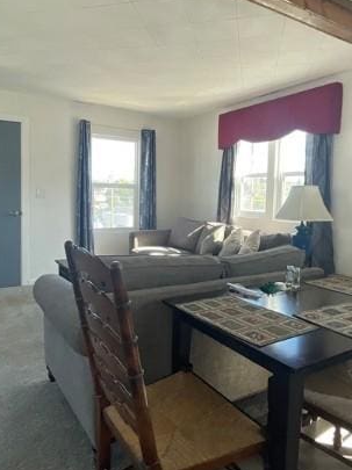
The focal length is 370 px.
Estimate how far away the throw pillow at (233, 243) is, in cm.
413.1
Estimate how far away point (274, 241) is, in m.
3.557
